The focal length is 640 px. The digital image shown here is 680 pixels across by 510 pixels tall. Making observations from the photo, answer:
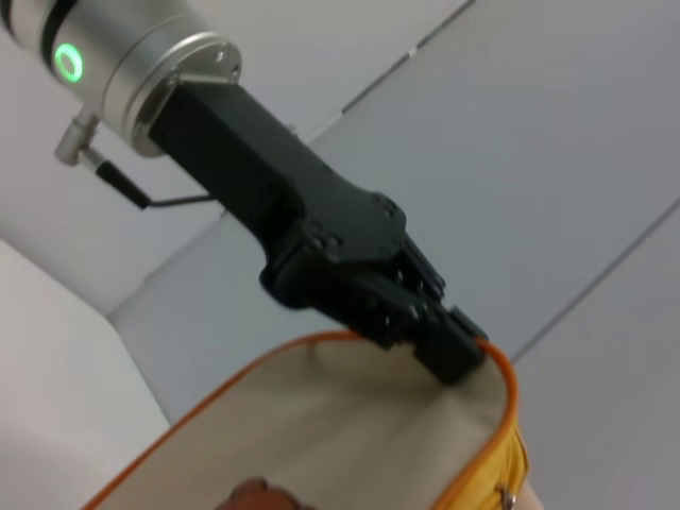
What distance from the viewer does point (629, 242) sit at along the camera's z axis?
1.839 ft

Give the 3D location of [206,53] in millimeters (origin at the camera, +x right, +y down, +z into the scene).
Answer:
(-41, -59, 189)

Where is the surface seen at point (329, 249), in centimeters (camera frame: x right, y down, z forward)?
(-0.5, -0.2, 16.8)

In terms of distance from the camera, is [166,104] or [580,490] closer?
[166,104]

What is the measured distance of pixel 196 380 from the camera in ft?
2.19

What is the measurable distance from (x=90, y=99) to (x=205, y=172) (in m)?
0.04

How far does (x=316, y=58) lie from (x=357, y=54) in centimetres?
5.9

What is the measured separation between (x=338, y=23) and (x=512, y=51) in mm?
203

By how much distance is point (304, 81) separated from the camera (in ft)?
2.51

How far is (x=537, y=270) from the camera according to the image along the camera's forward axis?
58.1 cm

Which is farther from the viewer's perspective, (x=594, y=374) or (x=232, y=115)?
(x=594, y=374)

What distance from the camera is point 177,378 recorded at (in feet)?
2.23

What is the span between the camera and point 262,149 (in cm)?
18.3

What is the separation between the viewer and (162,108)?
18.7 cm

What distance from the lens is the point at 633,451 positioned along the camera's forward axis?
1.548 ft

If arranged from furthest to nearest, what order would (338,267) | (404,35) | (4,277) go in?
(404,35), (4,277), (338,267)

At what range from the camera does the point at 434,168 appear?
0.70 m

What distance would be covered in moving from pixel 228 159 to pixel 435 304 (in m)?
0.08

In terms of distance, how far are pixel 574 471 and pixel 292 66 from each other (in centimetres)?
51.5

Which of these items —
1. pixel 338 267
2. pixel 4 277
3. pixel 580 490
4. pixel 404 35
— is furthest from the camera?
pixel 404 35

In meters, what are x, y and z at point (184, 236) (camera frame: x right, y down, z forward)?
(-0.200, -0.025, 0.791)

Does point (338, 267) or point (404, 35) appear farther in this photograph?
point (404, 35)

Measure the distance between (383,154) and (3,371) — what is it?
0.45 m
